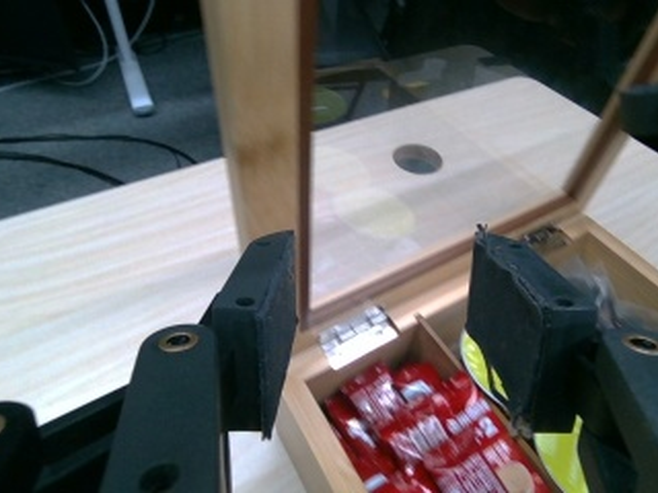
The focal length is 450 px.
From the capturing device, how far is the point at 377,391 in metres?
0.22

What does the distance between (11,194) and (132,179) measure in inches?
12.83

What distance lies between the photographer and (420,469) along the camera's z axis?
18.2cm

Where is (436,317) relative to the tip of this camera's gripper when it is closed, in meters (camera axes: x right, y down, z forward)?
(0.043, 0.030, 0.124)

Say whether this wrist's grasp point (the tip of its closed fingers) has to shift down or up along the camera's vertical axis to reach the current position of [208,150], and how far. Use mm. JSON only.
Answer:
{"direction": "up", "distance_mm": 323}

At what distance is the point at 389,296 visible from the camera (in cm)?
22.8

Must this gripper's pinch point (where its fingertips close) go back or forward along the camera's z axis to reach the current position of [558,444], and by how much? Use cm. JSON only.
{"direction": "forward", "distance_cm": 7.4}

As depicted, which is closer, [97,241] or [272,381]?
[272,381]

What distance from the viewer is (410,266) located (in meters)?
0.23

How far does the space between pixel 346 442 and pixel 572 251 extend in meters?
0.19

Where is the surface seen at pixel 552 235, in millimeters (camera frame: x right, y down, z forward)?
(140, -7, 273)

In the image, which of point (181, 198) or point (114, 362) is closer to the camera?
point (114, 362)

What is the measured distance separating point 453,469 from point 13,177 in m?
1.56

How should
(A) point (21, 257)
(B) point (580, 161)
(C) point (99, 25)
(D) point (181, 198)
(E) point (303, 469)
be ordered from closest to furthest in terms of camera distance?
(E) point (303, 469)
(B) point (580, 161)
(A) point (21, 257)
(D) point (181, 198)
(C) point (99, 25)

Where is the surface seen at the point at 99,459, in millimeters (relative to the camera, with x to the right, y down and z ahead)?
(-32, 30, 63)

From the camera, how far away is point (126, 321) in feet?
1.00

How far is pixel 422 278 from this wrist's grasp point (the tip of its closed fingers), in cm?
12.7

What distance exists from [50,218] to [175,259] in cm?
11.7

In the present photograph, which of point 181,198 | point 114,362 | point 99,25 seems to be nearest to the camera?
point 114,362

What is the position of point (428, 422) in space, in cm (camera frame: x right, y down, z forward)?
(4.4, 7.8, 19.5)

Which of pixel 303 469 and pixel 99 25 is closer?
pixel 303 469

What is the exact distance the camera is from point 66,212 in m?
0.38

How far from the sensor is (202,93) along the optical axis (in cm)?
172.9

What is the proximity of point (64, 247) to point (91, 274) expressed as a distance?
0.04 meters

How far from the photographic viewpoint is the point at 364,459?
19.8 centimetres

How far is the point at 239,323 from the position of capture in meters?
0.07

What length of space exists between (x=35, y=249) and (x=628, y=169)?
547 mm
